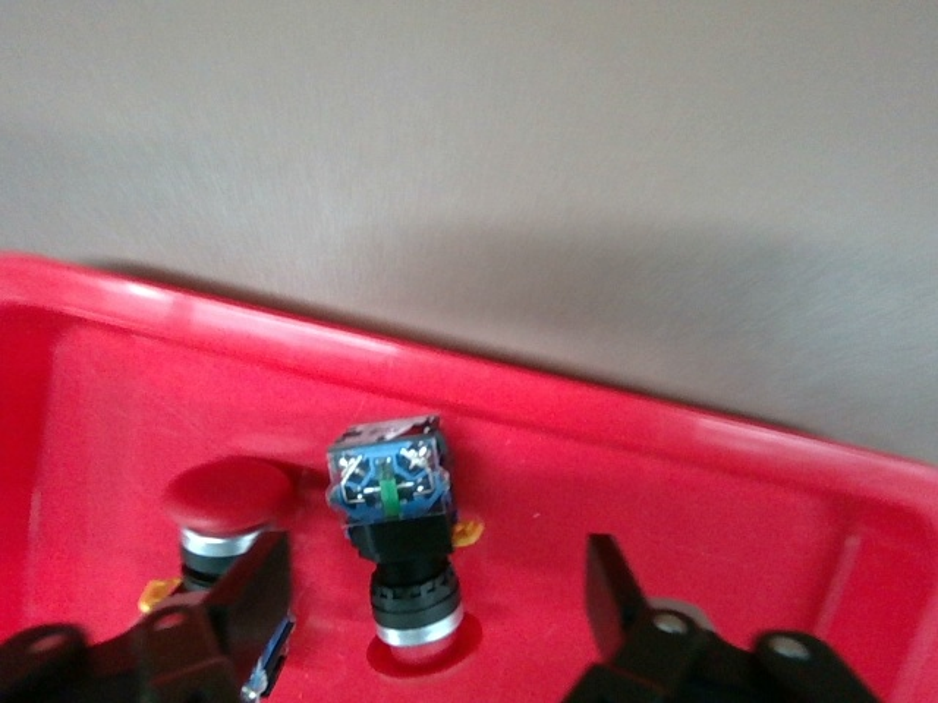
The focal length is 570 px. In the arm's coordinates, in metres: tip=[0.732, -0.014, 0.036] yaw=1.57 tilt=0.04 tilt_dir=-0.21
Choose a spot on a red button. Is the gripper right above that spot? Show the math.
Red button: pixel (236, 494)
Going straight down, the gripper lands at: (439, 562)
Gap right in the picture ≈ -0.063 m
Gap up in the picture ≈ 0.020 m
Picture right, in the arm's axes = (cos(yaw), sin(yaw)) = (cos(1.57), sin(1.57)) = (0.001, 1.000)
Picture up, in the arm's axes = (-sin(yaw), cos(yaw)) = (-1.000, 0.001)
Move = gap right × picture right + gap up × picture up = -0.063 × (0.001, 1.000) + 0.020 × (-1.000, 0.001) = (-0.020, -0.063) m
Target = tip + move = (0.732, -0.014) + (-0.020, -0.063) = (0.712, -0.077) m
Distance to move = √((-0.020)² + (-0.063)²) = 0.066 m
Lined up (within 0.02 m)? 0.066 ≥ 0.02, so no
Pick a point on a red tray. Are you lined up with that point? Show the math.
Red tray: pixel (135, 381)
Going straight down, the gripper lands at: (439, 562)
Gap right in the picture ≈ -0.103 m
Gap up in the picture ≈ 0.052 m
Picture right, in the arm's axes = (cos(yaw), sin(yaw)) = (cos(1.57), sin(1.57)) = (0.001, 1.000)
Picture up, in the arm's axes = (-sin(yaw), cos(yaw)) = (-1.000, 0.001)
Move = gap right × picture right + gap up × picture up = -0.103 × (0.001, 1.000) + 0.052 × (-1.000, 0.001) = (-0.052, -0.103) m
Target = tip + move = (0.732, -0.014) + (-0.052, -0.103) = (0.680, -0.117) m
Distance to move = √((-0.052)² + (-0.103)²) = 0.115 m
Lined up (within 0.02 m)? 0.115 ≥ 0.02, so no
